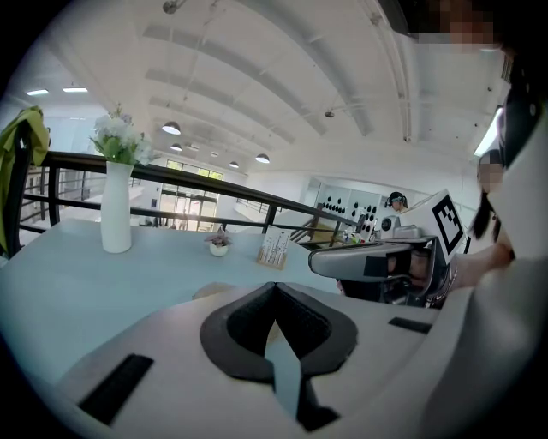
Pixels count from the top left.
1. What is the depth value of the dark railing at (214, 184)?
65 centimetres
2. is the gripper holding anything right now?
no, there's nothing between its jaws.
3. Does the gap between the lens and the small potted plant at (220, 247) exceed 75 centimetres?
nope
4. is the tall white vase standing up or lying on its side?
it's standing upright.
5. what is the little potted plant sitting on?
the pale blue tabletop
